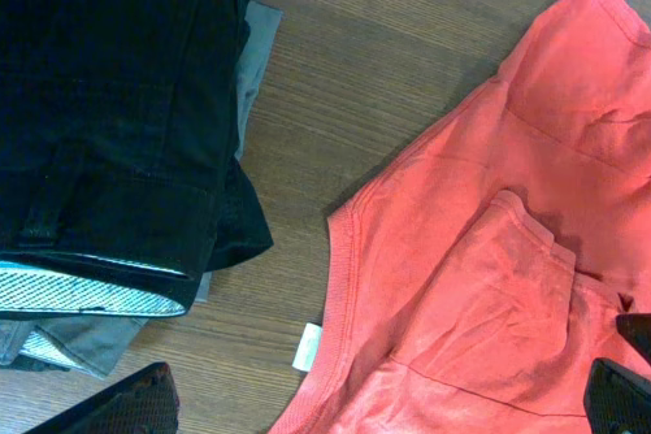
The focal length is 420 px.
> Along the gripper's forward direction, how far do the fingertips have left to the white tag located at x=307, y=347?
172 mm or so.
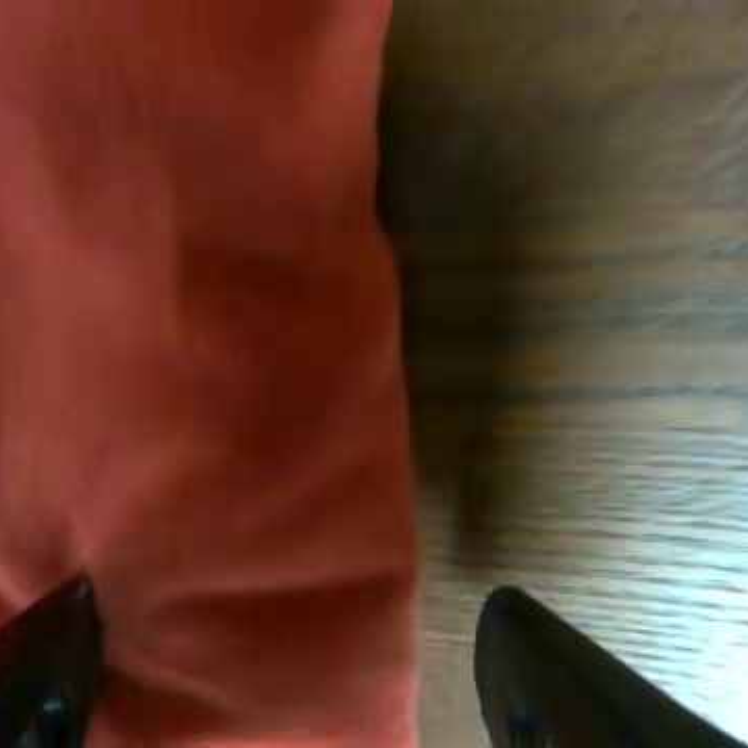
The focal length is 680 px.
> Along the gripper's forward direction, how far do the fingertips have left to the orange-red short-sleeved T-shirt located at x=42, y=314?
30 mm or so.
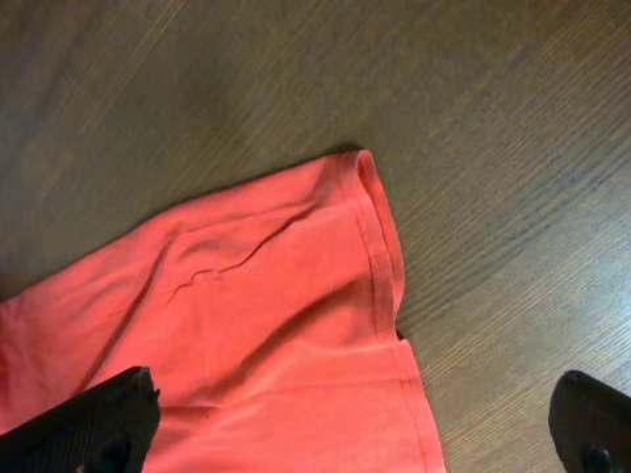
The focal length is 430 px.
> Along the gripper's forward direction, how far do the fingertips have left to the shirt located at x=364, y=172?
200 mm or so.
